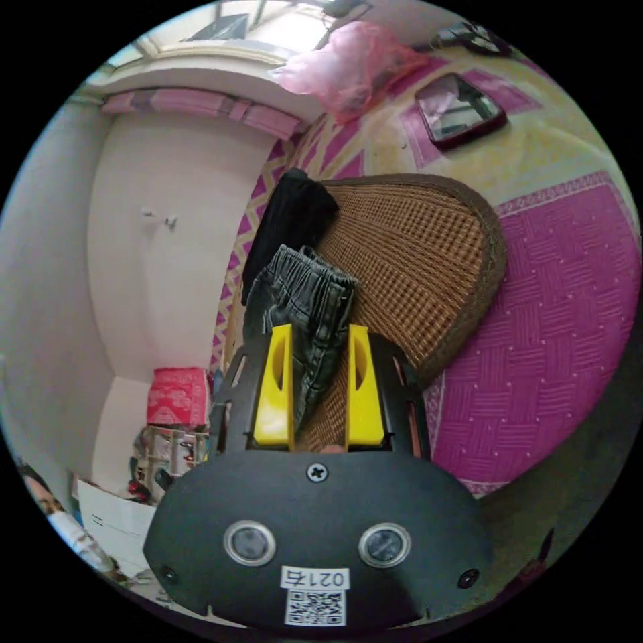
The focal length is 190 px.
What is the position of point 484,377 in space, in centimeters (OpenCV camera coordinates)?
(11.9, 3.7, 10.8)

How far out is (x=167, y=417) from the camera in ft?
7.544

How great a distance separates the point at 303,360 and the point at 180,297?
9.010 feet

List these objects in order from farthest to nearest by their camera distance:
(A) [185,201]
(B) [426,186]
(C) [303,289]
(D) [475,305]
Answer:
1. (A) [185,201]
2. (C) [303,289]
3. (B) [426,186]
4. (D) [475,305]

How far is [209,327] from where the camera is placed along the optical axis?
2.612 meters

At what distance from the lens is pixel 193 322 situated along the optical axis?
2464mm

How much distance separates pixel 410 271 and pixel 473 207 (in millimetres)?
92

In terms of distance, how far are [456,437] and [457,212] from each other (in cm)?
19.6

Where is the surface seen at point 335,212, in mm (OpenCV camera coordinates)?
(24, -219, 327)

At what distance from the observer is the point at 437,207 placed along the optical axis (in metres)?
0.154

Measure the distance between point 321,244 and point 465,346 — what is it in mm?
330

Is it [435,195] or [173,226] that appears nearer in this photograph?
[435,195]

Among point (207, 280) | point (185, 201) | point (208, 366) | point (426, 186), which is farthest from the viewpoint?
point (208, 366)

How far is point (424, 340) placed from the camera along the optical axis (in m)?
0.154

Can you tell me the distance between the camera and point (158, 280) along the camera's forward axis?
188.8 centimetres

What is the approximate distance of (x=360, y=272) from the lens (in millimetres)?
251

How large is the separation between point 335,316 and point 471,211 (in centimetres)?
18.4

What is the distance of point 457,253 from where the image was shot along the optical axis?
0.134m

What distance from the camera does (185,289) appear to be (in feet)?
6.973

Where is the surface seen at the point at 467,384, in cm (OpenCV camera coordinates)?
(11.1, 4.3, 11.8)

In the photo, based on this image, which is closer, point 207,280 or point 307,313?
point 307,313

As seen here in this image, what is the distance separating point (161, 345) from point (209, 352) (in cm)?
86.8
